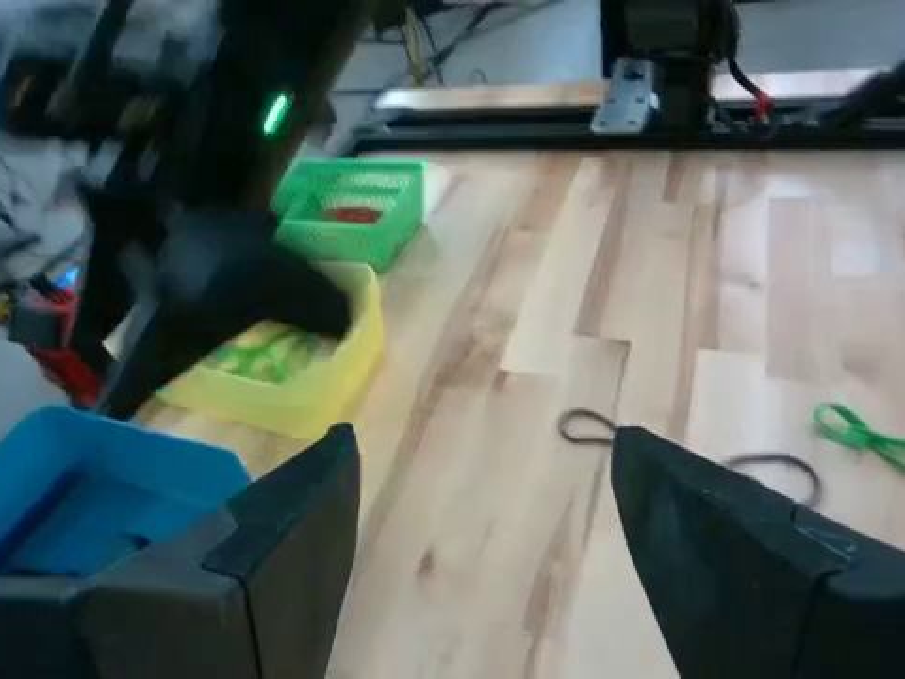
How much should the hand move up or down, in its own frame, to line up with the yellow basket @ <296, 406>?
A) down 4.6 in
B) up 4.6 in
A
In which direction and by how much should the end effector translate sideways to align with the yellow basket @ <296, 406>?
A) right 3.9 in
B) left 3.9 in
B
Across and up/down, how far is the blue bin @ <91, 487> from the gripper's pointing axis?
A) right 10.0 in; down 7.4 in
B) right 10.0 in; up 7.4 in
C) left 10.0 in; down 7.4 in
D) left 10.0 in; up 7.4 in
C
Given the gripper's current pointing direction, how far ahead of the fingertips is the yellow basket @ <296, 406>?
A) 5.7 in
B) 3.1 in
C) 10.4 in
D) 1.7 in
C
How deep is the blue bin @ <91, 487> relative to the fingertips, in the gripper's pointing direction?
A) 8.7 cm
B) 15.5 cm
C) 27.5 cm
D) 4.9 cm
C
